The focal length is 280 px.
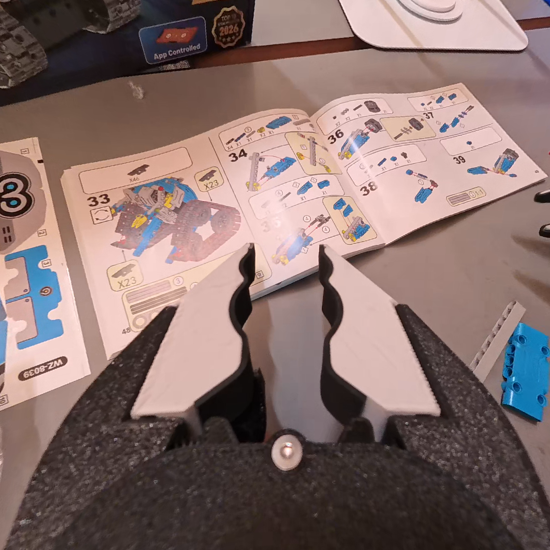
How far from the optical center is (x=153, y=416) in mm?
63

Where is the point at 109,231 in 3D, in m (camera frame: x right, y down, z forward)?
(-0.102, -0.027, 0.178)

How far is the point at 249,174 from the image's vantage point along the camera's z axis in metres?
0.190

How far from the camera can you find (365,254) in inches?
7.58

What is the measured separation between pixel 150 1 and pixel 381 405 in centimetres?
27.5

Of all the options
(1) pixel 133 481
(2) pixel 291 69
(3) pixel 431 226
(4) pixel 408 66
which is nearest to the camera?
(1) pixel 133 481

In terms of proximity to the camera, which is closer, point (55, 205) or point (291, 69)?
point (55, 205)

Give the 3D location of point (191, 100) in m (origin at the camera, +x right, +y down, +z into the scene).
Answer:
(-0.066, -0.140, 0.226)

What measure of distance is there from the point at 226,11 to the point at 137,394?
284 millimetres

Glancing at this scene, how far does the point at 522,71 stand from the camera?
11.46 inches

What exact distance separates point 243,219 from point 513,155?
257 mm

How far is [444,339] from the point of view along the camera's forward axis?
0.572 feet

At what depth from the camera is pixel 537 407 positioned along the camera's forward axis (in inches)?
6.17

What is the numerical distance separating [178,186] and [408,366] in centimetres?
17.7

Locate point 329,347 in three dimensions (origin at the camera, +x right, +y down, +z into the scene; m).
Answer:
(0.016, 0.021, 0.078)

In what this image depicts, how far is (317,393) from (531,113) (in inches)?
13.87

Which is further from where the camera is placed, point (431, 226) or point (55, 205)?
point (431, 226)

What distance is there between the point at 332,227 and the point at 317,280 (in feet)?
0.118

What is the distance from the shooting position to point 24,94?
20.5 cm

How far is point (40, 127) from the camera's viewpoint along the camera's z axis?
20.2 centimetres

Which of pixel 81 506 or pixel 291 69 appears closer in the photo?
pixel 81 506

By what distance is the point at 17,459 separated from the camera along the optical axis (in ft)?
0.446

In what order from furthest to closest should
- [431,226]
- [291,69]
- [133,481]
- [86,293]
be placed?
[291,69], [431,226], [86,293], [133,481]
